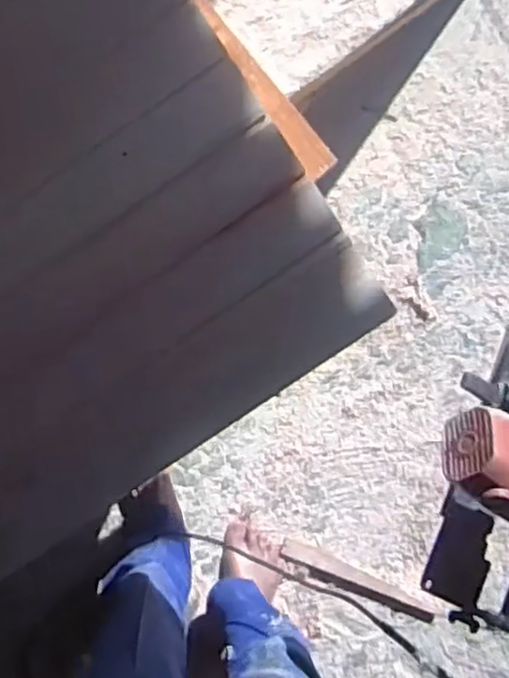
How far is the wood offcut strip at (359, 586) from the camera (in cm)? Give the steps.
Edge pixels: (281, 545), (432, 621)
Physical size ≈ 30.2 cm
Size in the image = √((432 - 281)² + (621 - 545)²) = 169 px
Focal length ≈ 720 px
Depth = focal length × physical size / size in the image = 720 × 30.2 / 169 = 128.7 cm
